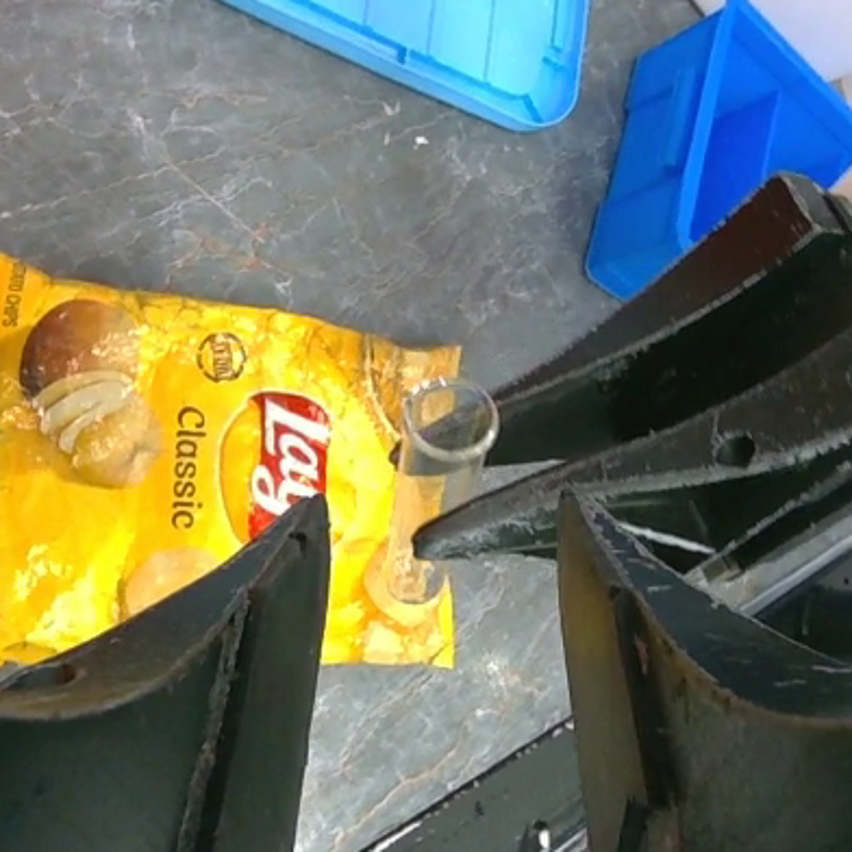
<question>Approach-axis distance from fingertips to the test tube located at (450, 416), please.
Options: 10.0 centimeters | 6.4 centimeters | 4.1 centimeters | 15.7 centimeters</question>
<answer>4.1 centimeters</answer>
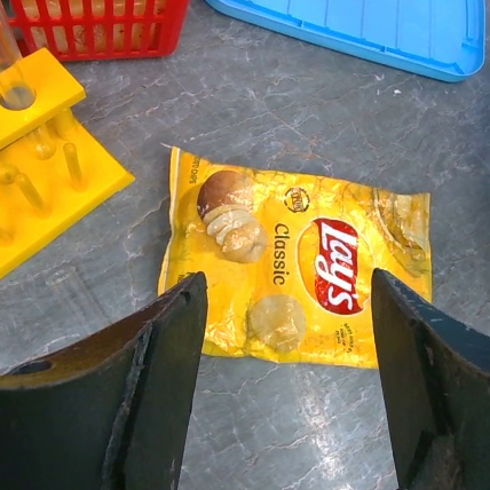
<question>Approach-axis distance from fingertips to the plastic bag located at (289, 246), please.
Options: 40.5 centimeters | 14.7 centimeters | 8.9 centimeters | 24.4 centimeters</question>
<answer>14.7 centimeters</answer>
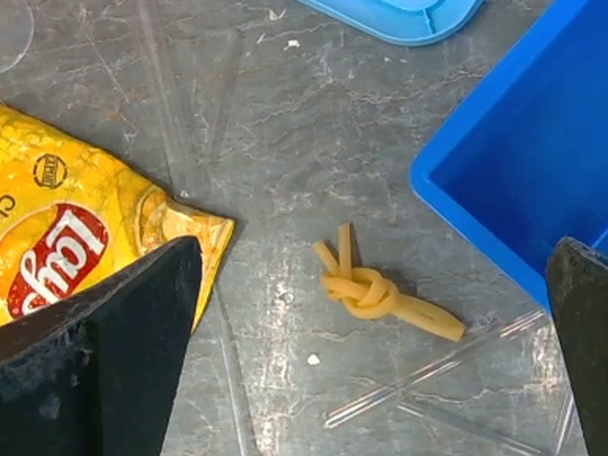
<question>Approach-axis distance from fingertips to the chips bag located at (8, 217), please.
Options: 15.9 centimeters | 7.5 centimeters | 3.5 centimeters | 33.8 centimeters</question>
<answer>15.9 centimeters</answer>
